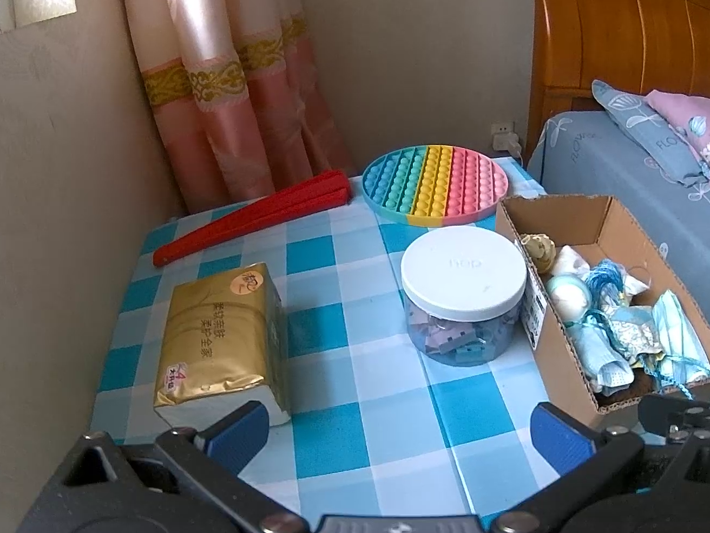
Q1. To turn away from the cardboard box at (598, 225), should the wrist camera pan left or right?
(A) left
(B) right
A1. A

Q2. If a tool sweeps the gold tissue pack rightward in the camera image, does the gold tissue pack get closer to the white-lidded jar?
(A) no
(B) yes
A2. B

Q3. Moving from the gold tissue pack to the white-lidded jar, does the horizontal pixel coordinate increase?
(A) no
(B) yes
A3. B

